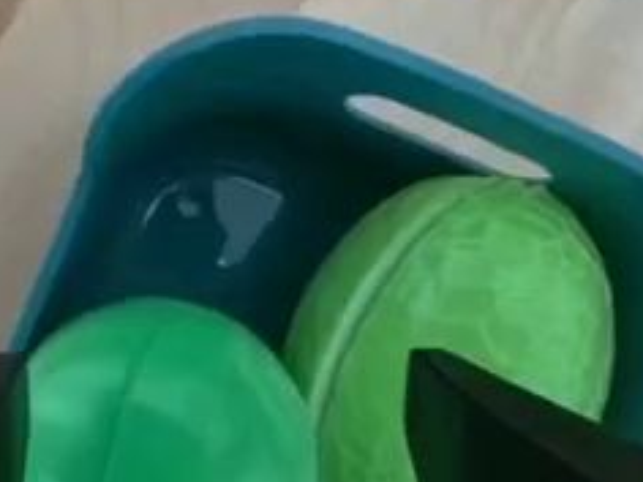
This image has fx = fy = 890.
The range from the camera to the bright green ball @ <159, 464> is 4.3 in.
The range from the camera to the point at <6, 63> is 6.1 in.
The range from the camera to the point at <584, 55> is 7.5 in.
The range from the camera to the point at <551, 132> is 4.8 in.
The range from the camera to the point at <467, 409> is 3.7 in.
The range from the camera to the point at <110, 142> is 4.8 in.
